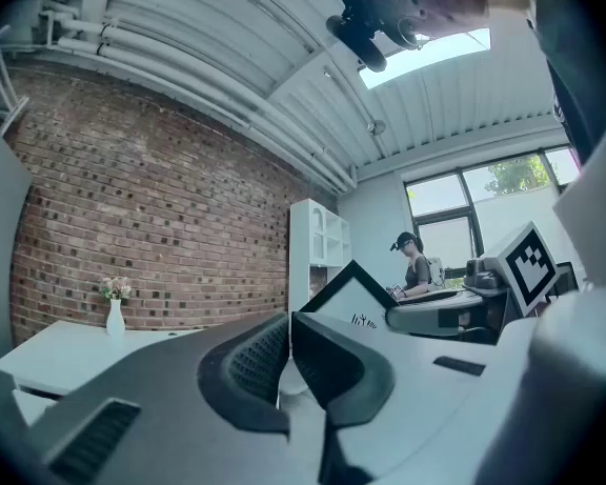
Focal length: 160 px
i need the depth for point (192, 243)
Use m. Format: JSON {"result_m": 0.99}
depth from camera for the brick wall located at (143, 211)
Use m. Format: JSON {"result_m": 0.74}
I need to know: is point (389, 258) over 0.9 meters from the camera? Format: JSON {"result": true}
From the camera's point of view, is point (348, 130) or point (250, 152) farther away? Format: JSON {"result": "point (348, 130)"}
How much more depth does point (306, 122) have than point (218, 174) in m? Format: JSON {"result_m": 0.49}
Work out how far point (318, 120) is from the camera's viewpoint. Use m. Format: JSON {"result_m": 1.72}
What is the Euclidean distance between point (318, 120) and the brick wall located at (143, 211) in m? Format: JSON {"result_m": 2.09}
